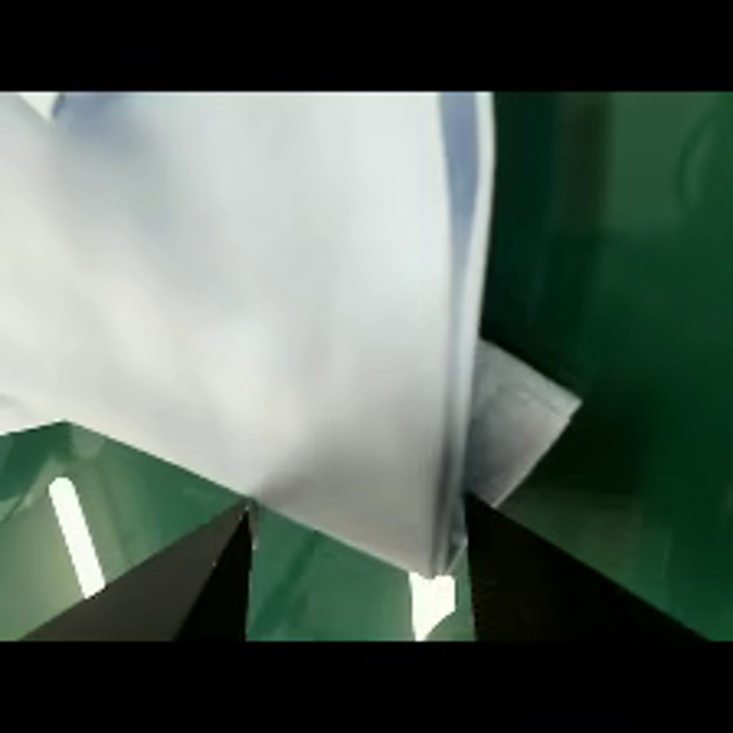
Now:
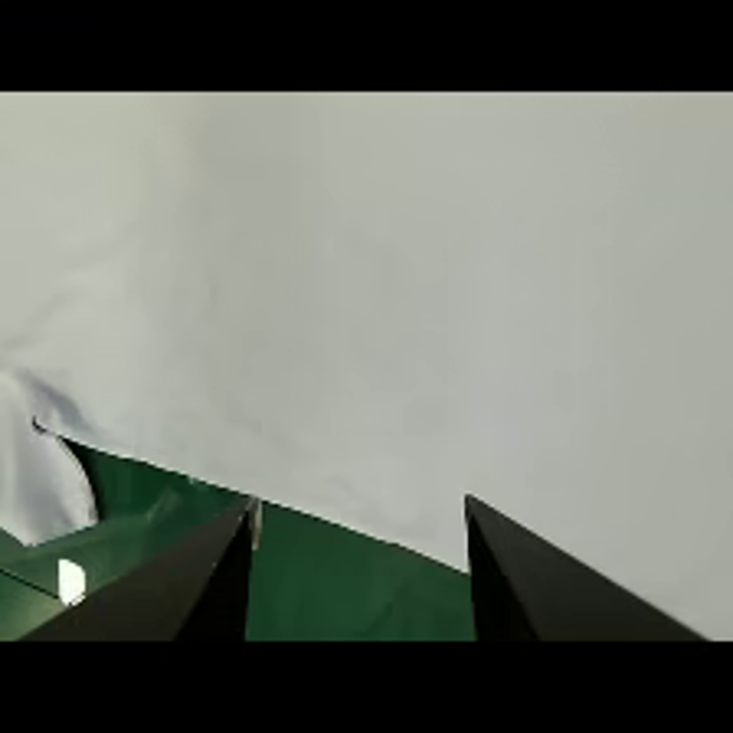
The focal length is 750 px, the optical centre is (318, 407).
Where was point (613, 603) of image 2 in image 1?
on the gripper
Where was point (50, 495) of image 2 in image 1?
out of view
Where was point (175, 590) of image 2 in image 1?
on the gripper
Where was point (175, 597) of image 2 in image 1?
on the gripper
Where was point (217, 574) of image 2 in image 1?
on the gripper
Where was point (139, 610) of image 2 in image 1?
on the gripper
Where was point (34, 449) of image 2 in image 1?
out of view
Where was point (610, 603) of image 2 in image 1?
on the gripper
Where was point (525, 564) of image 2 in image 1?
on the gripper
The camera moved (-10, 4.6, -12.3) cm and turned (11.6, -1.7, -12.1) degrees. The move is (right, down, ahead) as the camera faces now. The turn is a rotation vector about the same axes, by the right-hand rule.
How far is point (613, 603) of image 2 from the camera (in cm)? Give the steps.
Same point in image 1: it moves with the camera, so can't triangulate
Estimated depth ≈ 11.2 cm
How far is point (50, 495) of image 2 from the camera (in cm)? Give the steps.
Same point in image 1: out of view, so can't triangulate
Estimated depth ≈ 50.9 cm
